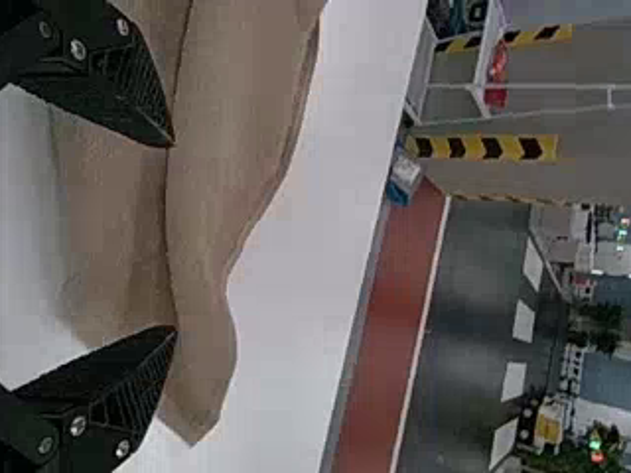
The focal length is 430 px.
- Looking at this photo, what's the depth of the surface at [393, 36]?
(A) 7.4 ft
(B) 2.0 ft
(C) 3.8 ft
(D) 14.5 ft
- B
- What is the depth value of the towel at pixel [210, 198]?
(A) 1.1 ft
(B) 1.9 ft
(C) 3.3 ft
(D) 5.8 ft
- A
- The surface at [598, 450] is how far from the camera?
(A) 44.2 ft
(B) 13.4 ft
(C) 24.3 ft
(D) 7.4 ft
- C
